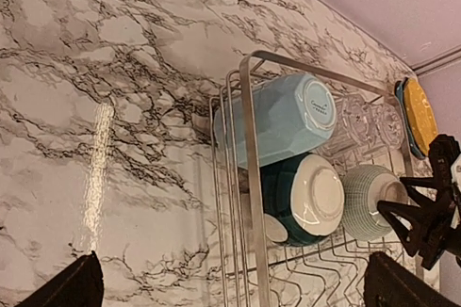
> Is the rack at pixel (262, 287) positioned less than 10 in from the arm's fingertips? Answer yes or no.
yes
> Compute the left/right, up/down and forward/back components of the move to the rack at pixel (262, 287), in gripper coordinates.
1.0 in right, 5.5 in down and 3.4 in forward
